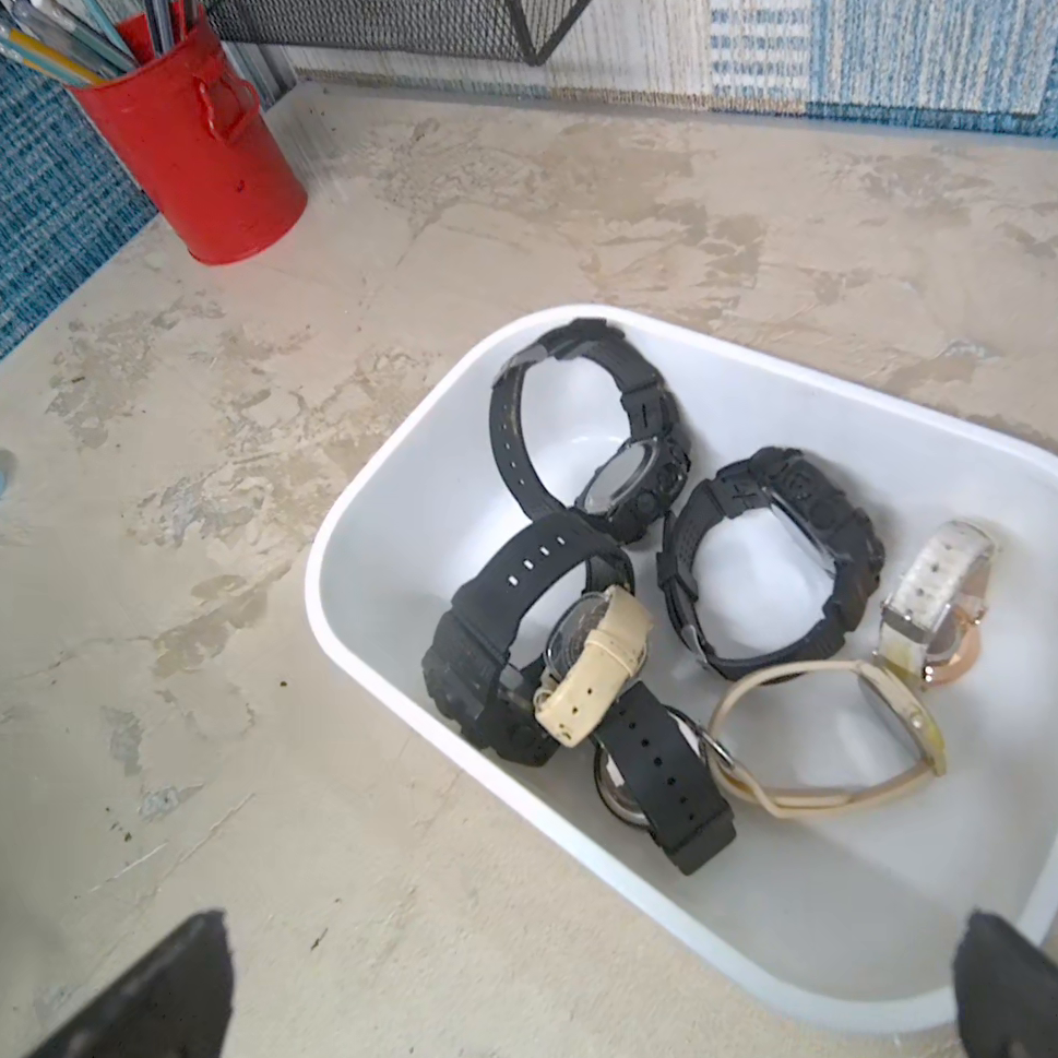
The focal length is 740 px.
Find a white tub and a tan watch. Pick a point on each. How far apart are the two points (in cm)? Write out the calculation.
White tub: at (829, 908), depth ≈ 22.9 cm
Tan watch: at (596, 654), depth ≈ 22.6 cm
Offset across the image ≈ 10.4 cm
Depth offset = 22.9 − 22.6 = 0.3 cm
Total distance = √(offset across the image² + depth offset²) = √(10.4² + 0.3²) = 10.4 cm
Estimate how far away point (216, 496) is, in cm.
39.5
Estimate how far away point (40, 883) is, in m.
0.299
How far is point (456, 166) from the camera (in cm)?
51.5
